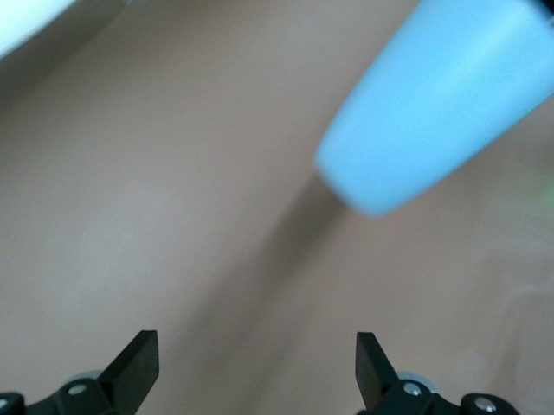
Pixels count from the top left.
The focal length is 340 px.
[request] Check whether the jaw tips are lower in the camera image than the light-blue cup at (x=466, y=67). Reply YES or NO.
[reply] YES.
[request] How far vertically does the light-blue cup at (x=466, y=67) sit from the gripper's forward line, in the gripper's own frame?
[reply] 15.5 centimetres up.
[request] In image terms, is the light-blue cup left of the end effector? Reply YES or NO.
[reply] NO.
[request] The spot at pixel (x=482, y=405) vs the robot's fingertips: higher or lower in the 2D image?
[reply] Lower.
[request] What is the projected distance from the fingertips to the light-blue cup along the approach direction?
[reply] Roughly 7.6 centimetres.
